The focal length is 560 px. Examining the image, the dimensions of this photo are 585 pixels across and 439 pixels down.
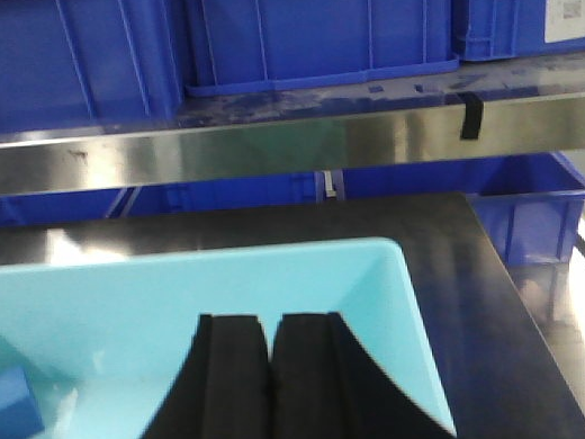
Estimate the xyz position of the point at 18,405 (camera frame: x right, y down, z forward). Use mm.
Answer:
(-179, 122, 363)

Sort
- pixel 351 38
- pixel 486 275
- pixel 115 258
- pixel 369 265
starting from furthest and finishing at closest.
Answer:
1. pixel 351 38
2. pixel 115 258
3. pixel 486 275
4. pixel 369 265

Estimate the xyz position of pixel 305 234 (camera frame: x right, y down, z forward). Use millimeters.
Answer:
(13, 16, 570)

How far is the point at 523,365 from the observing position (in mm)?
401

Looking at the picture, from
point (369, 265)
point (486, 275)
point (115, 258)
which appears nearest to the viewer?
point (369, 265)

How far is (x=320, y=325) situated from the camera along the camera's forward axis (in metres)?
0.11

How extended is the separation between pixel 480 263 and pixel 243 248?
0.22 metres

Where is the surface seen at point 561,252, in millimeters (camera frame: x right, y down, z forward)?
(538, 66, 1149)

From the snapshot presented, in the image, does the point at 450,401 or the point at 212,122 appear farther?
the point at 212,122

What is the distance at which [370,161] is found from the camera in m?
0.58

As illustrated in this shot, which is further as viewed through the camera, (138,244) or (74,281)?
(138,244)

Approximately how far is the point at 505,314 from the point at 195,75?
1.586 ft

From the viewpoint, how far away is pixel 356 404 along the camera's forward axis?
85 millimetres

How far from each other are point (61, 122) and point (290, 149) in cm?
27.7

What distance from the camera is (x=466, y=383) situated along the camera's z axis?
1.282 ft

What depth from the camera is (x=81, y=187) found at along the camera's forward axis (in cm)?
60.2

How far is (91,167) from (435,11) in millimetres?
450

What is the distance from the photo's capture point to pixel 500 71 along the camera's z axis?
676mm

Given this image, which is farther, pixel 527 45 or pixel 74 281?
pixel 527 45

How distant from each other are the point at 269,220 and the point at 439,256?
0.602 ft

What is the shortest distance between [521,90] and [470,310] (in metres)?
0.26

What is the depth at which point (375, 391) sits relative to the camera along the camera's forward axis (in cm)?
9.0

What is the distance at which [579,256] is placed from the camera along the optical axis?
46.08 inches
